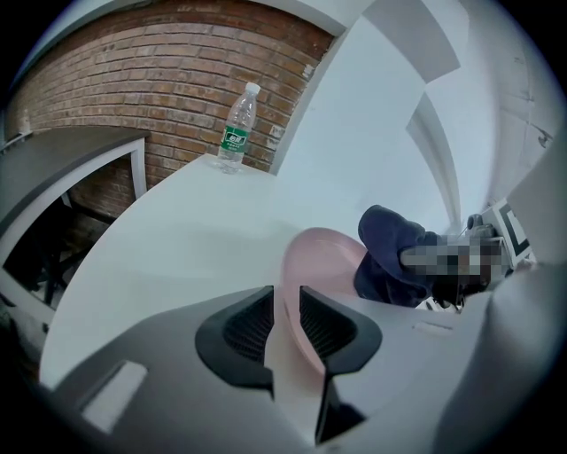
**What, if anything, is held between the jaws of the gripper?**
Nothing; the jaws are empty.

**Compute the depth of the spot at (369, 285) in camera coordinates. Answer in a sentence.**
It's roughly 0.175 metres from the lens.

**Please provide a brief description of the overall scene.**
A wide-angle view shows a black-jawed gripper above a white tabletop, on which there are a pink, plate-like object and a clear plastic bottle. A person's dark blue sleeve is visible on the right, and a dark-topped table stands on the left. Behind them are a brick wall and white surfaces.

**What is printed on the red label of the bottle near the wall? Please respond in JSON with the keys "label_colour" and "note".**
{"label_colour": "green", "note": "The label on the bottle is green rather than red, and its printing is too small to read reliably."}

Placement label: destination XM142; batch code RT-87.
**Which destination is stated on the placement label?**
The stated destination is XM142.

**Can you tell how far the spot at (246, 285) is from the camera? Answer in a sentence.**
It's about 0.140 metres away.

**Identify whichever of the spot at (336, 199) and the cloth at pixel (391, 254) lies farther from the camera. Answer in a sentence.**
The more distant is the spot at (336, 199).

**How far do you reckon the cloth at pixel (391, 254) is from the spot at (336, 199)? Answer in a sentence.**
They're about 0.455 metres apart.

